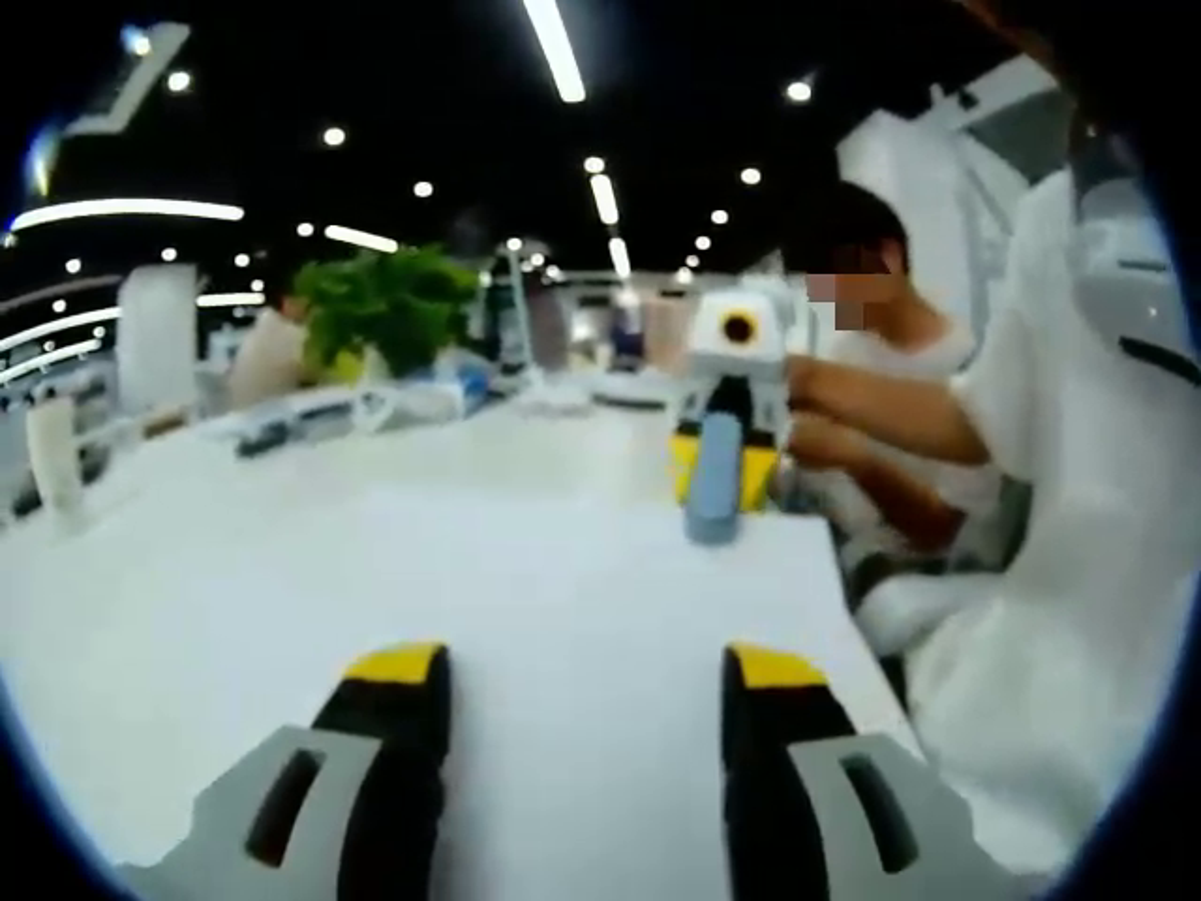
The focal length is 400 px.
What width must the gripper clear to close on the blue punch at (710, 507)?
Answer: Around 2.5 cm.
